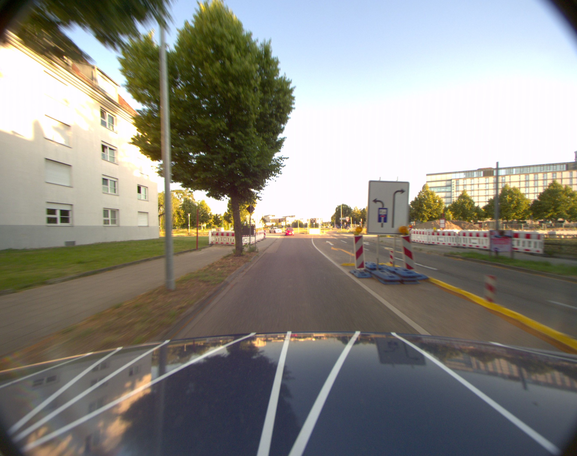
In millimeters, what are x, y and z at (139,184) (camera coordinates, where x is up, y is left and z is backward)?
(4511, 15010, -20224)

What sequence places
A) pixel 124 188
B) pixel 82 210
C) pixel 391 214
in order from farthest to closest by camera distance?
1. pixel 124 188
2. pixel 82 210
3. pixel 391 214

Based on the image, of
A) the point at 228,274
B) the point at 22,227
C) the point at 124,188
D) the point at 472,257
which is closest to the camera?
the point at 228,274

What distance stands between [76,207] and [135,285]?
555 inches

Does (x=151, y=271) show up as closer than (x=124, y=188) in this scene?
Yes

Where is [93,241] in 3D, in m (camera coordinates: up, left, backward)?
(-0.87, 14.97, -15.49)

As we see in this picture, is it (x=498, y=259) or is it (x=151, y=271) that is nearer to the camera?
(x=151, y=271)

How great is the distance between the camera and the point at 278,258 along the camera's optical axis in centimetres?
1109

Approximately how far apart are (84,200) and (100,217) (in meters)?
1.68

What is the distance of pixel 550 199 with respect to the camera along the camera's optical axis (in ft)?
176

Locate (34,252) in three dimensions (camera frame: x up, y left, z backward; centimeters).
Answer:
(-122, 1398, -1111)

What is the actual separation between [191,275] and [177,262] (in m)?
2.91

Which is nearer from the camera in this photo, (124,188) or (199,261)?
(199,261)

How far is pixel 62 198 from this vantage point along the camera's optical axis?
13.4 metres

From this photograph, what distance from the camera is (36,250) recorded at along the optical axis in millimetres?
11922

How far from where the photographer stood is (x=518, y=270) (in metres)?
6.99

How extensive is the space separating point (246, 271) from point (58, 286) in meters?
5.07

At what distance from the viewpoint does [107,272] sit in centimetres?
663

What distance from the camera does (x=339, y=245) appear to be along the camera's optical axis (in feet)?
57.5

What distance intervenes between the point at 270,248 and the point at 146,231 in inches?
558

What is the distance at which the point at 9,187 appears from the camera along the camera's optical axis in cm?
1085

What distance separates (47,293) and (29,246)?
11507 mm

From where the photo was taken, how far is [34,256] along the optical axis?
9692mm
